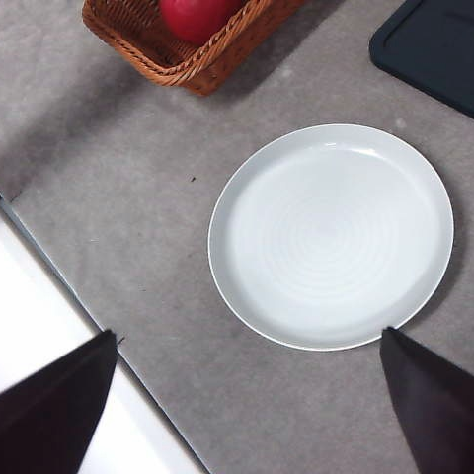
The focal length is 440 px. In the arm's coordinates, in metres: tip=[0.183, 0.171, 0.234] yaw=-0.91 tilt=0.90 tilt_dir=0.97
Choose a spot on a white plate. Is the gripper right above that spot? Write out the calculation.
White plate: at (332, 235)
Going straight down, the gripper lands at: (357, 415)
Gap right in the image ≈ -0.006 m
Gap up in the image ≈ 0.130 m
Image right, in the arm's axes = (cos(yaw), sin(yaw)) = (cos(-0.91), sin(-0.91)) = (0.614, -0.790)
Image up, in the arm's axes = (-sin(yaw), cos(yaw)) = (0.790, 0.614)
Move = gap right × image right + gap up × image up = -0.006 × (0.614, -0.790) + 0.130 × (0.790, 0.614) = (0.099, 0.085) m
New position = tip + move = (0.183, 0.171) + (0.099, 0.085) = (0.282, 0.256) m
Length of the move = √(0.099² + 0.085²) = 0.130 m
Lined up (within 0.02 m)? 0.130 ≥ 0.02, so no
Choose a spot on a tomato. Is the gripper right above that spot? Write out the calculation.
Tomato: at (194, 16)
Going straight down, the gripper lands at: (357, 415)
Gap right in the image ≈ -0.108 m
Gap up in the image ≈ 0.342 m
Image right, in the arm's axes = (cos(yaw), sin(yaw)) = (cos(-0.91), sin(-0.91)) = (0.614, -0.790)
Image up, in the arm's axes = (-sin(yaw), cos(yaw)) = (0.790, 0.614)
Move = gap right × image right + gap up × image up = -0.108 × (0.614, -0.790) + 0.342 × (0.790, 0.614) = (0.204, 0.295) m
New position = tip + move = (0.183, 0.171) + (0.204, 0.295) = (0.387, 0.466) m
Length of the move = √(0.204² + 0.295²) = 0.359 m
Lined up (within 0.02 m)? 0.359 ≥ 0.02, so no
